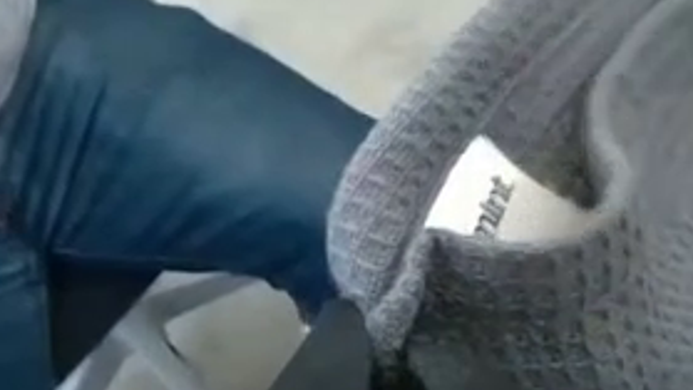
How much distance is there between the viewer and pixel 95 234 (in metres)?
0.684

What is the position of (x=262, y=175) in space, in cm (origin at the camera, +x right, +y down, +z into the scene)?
(-7.0, -1.6, 65.2)

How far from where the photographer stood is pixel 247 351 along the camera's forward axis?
1.238 meters

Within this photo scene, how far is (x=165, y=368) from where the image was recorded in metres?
1.030

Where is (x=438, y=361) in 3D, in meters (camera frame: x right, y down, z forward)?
(0.010, 0.018, 0.089)

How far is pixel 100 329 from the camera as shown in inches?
29.76

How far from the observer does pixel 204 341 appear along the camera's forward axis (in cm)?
127.5

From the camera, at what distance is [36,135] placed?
660 millimetres

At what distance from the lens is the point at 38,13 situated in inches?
27.20

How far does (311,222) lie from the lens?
0.653 meters

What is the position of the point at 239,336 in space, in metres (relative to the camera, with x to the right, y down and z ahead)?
(-0.171, 0.225, 1.261)

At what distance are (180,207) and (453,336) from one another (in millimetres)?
573

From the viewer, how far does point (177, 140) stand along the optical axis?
2.158 feet
